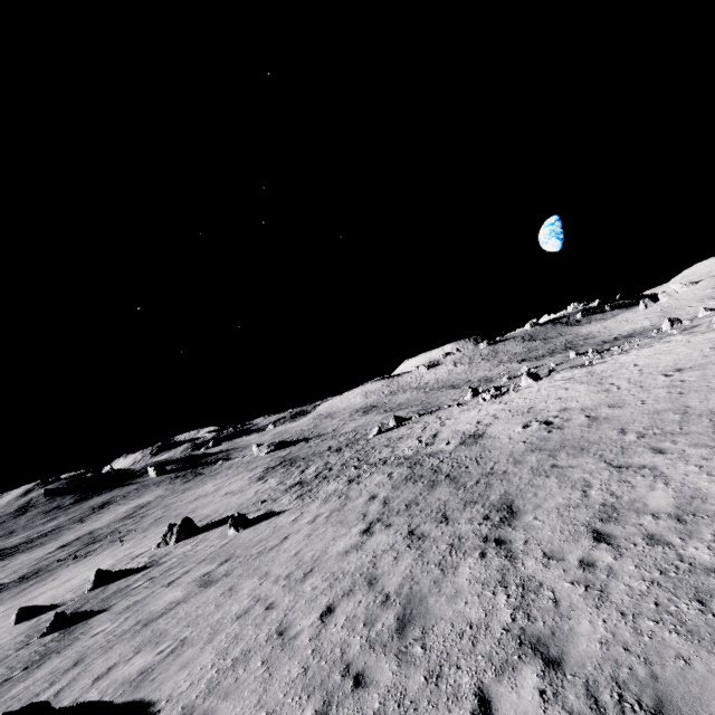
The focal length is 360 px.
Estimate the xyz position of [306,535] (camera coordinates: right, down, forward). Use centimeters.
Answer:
(-189, 664, 1331)

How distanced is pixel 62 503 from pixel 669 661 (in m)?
103

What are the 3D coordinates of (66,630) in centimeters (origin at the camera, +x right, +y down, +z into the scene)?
(-1060, 994, 1302)

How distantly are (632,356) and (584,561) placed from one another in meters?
19.9

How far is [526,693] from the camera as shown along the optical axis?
14.7ft

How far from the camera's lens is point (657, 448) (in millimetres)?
9523

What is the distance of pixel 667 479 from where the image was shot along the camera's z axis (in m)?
7.95

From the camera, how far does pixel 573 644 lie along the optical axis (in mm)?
4902

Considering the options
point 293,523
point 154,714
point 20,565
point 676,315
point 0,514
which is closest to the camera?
point 154,714

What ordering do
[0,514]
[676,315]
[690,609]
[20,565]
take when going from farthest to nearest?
[0,514]
[676,315]
[20,565]
[690,609]

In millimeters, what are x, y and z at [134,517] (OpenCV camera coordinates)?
(-23846, 17153, 38250)

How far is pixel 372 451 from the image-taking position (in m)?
29.1

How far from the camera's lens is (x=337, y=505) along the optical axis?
1585 centimetres

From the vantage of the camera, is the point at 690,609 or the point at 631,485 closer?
the point at 690,609

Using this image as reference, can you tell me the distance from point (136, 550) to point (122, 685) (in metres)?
19.3

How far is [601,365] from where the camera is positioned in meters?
23.5

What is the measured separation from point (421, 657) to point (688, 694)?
3.30 m

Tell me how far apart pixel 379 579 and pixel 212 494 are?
113 feet

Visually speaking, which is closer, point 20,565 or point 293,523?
point 293,523

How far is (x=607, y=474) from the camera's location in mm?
9281

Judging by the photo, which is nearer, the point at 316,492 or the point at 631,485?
the point at 631,485

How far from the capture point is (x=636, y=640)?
4.63 metres

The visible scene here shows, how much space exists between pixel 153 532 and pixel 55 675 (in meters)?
20.8
